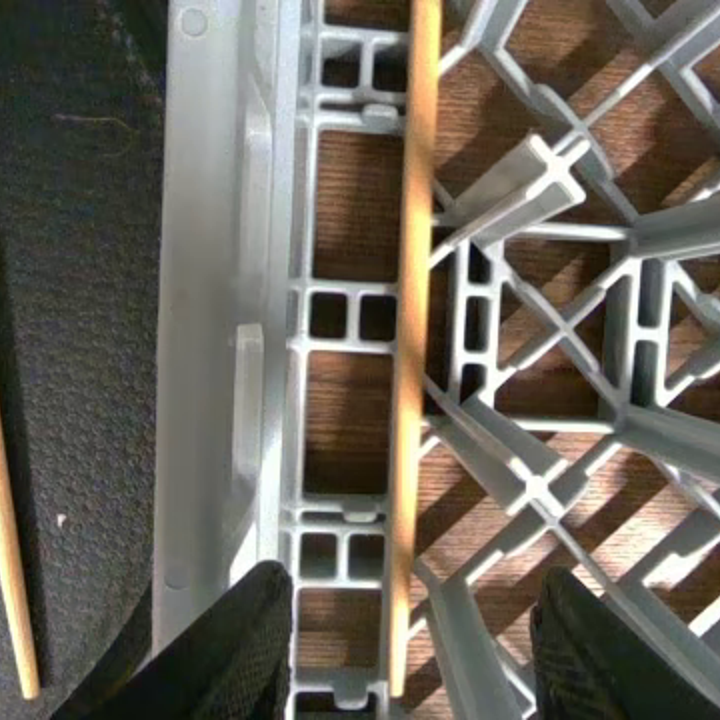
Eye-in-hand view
Tell me the horizontal and vertical moves to align the end effector with the dishwasher rack at column 219, row 301. No need to be exact. -> 29 millimetres to the left, then 38 millimetres up
Moving forward 10 millimetres along where it's aimed, does the hand stay short of the dishwasher rack at column 219, row 301? -> yep
